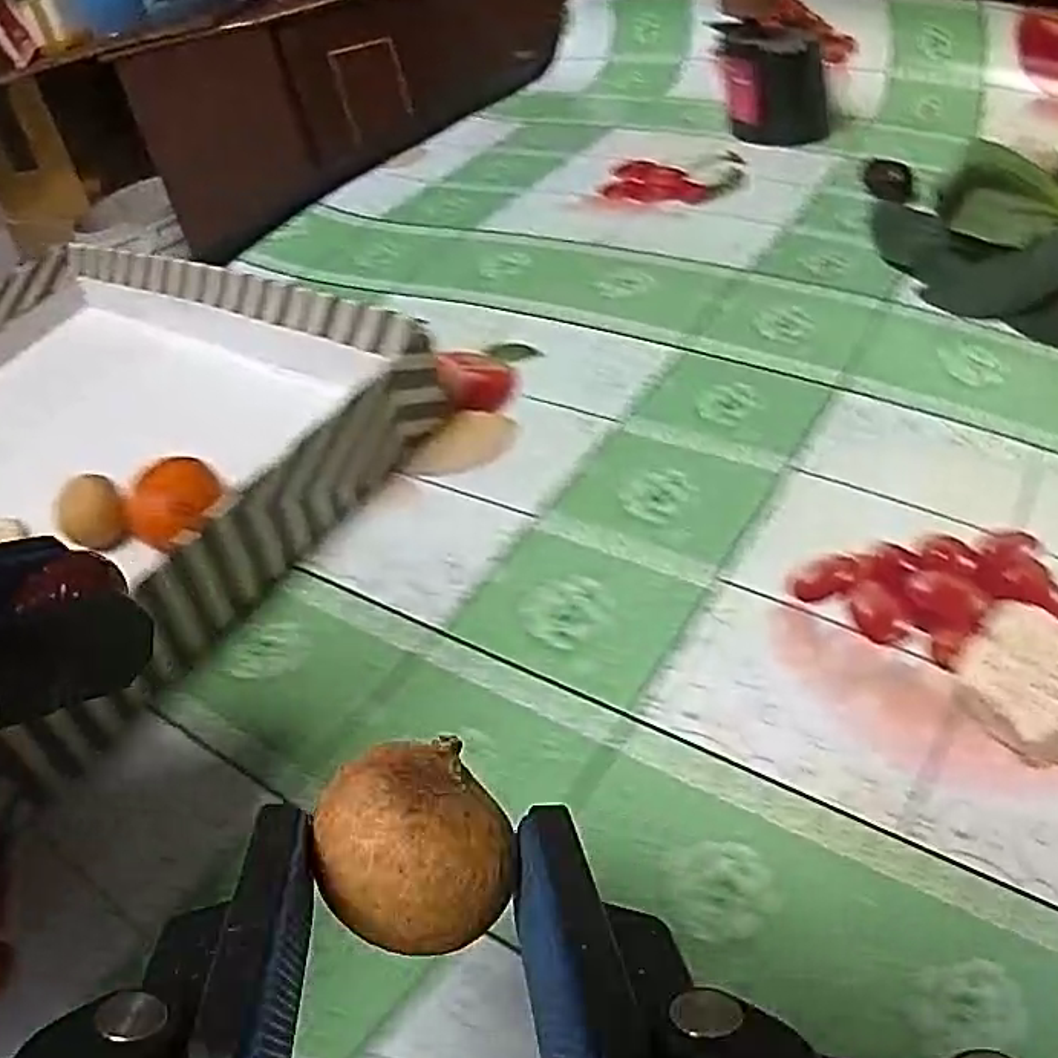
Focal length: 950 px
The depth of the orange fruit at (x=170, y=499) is 27.9 cm.
